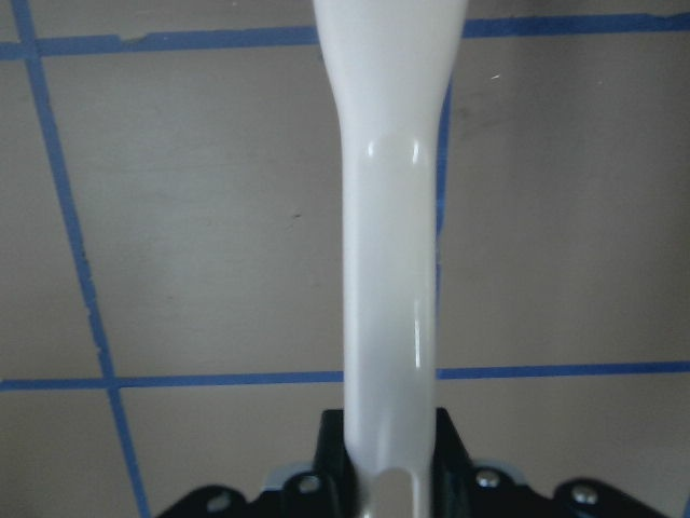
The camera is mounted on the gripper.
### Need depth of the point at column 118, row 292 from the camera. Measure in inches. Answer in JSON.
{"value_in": 14.1}

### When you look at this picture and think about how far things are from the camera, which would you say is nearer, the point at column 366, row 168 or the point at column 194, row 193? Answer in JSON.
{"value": "point at column 366, row 168"}

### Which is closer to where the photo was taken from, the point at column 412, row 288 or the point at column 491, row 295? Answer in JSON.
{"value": "point at column 412, row 288"}

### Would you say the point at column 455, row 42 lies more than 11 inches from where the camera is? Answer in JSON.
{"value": false}

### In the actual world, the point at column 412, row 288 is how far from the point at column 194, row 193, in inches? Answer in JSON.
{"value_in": 9.4}

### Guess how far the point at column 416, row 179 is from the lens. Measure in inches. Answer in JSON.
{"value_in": 5.0}

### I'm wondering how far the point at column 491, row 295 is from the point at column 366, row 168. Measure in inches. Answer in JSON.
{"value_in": 10.1}

